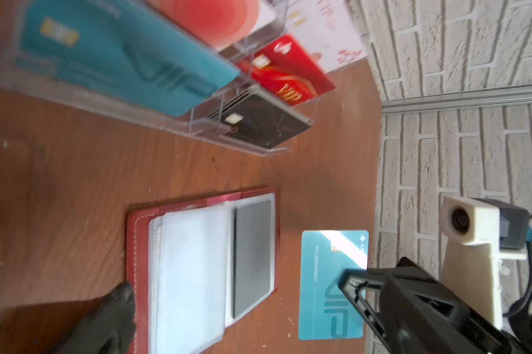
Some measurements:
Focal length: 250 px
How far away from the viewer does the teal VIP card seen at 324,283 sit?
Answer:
20.1 centimetres.
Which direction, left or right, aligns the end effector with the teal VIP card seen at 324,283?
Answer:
Right.
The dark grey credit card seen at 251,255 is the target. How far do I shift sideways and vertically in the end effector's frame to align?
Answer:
Left: 0.4 centimetres; down: 9.2 centimetres.
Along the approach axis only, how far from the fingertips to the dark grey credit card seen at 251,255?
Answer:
9.8 centimetres.
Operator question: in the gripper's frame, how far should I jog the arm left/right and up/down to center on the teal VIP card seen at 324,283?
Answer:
Right: 5.5 centimetres; down: 9.3 centimetres.
